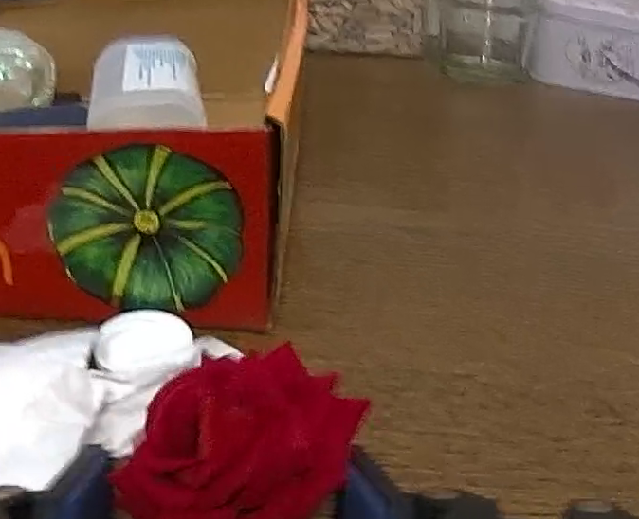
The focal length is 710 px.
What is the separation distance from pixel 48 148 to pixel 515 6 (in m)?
0.395

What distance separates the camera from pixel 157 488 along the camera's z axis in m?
0.115

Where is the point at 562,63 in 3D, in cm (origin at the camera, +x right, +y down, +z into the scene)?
(18.0, -14.3, 48.3)

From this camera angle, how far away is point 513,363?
223 millimetres

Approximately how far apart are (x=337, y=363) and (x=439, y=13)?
359 mm

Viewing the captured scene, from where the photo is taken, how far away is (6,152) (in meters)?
0.191

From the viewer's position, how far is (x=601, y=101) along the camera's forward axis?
0.469 metres

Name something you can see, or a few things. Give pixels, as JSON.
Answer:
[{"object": "clear tub", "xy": [148, 85]}]

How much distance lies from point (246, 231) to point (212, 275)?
0.019m

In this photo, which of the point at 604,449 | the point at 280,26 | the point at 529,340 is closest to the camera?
the point at 604,449

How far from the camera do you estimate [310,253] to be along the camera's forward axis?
0.899ft

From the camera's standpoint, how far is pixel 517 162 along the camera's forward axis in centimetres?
36.0

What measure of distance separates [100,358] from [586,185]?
25.6cm

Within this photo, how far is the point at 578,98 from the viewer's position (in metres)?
0.469

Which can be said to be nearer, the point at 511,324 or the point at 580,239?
the point at 511,324

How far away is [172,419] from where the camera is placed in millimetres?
126

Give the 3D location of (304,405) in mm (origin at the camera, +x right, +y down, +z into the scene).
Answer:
(-3, 28, 133)

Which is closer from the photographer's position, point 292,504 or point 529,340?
point 292,504
